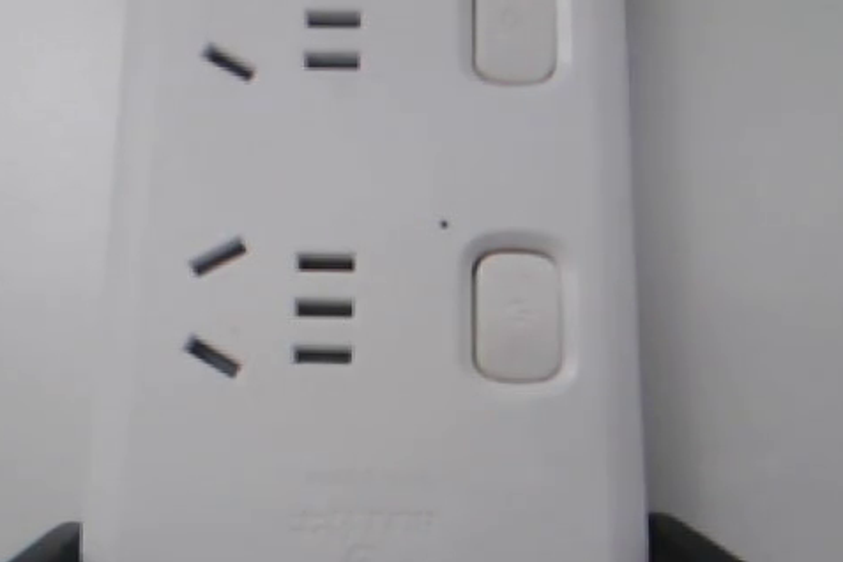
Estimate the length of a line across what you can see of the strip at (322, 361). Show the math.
Real span ≈ 6.5 cm
Endpoints: (131, 361), (638, 361)
Span in the image = 638 - 131 = 507 px
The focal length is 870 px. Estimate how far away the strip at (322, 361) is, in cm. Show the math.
Distance from the camera = focal length · real span / span in the image = 870 · 6.5 / 507 = 11.2 cm
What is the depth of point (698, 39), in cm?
15.2
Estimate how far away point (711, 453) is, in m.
0.138
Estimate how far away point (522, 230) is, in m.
0.113
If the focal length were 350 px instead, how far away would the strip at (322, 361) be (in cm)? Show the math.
Distance from the camera = focal length · real span / span in the image = 350 · 6.5 / 507 = 4.5 cm
